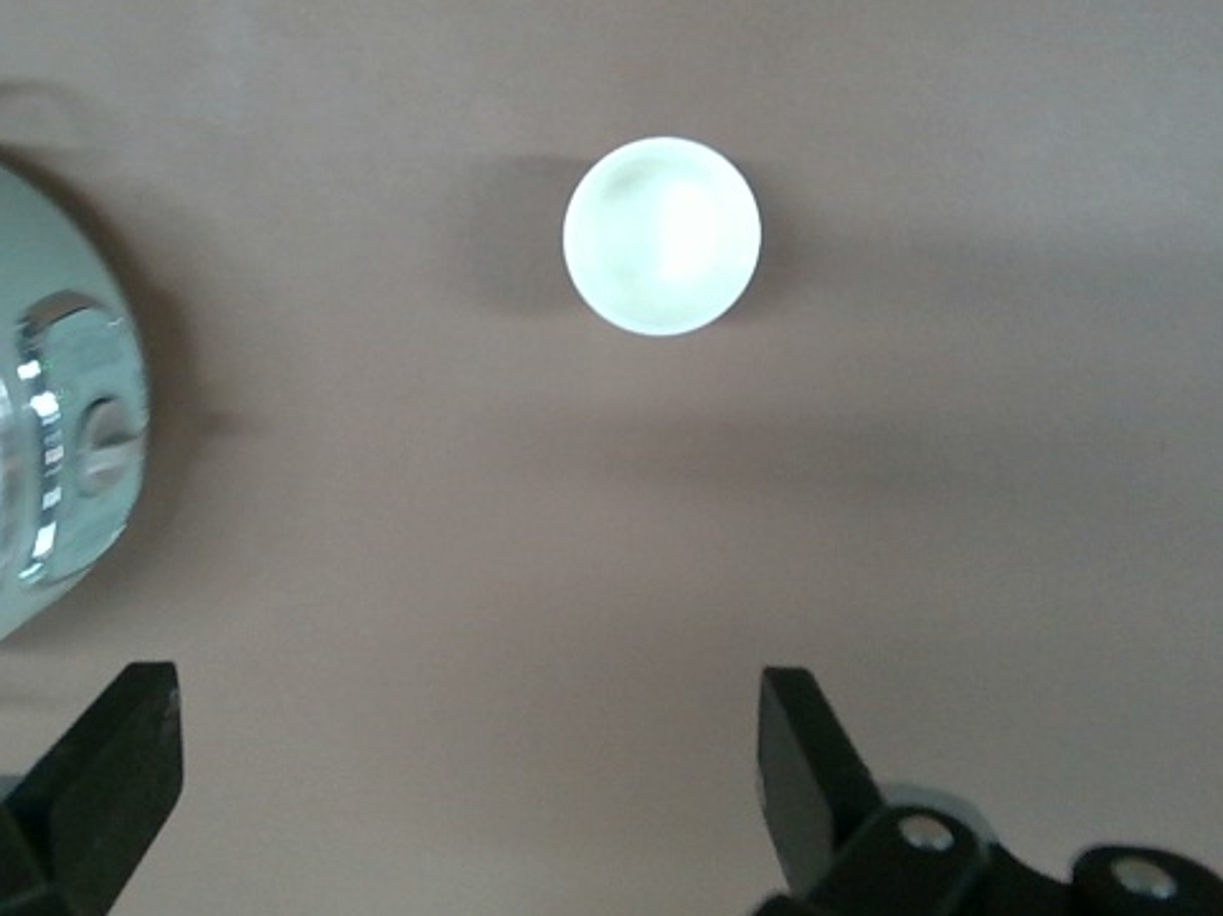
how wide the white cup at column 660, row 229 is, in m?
about 0.078 metres
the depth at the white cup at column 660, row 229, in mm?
about 413 millimetres
